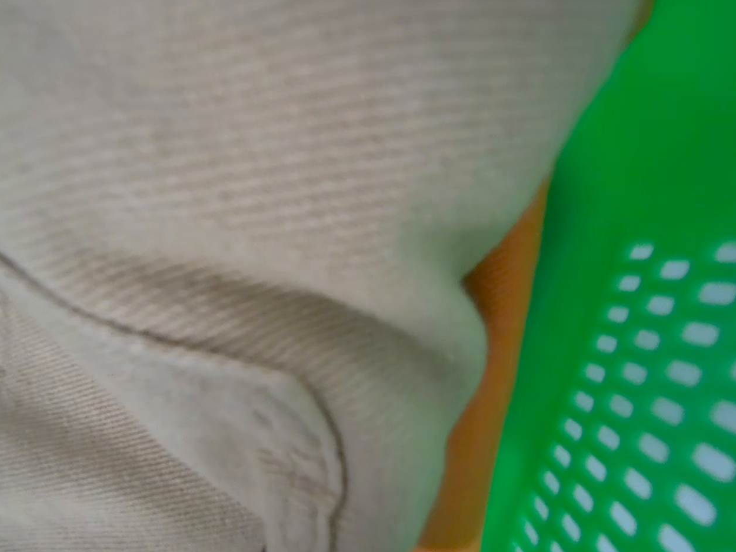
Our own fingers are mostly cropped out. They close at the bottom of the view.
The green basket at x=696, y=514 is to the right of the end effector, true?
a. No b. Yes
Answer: b
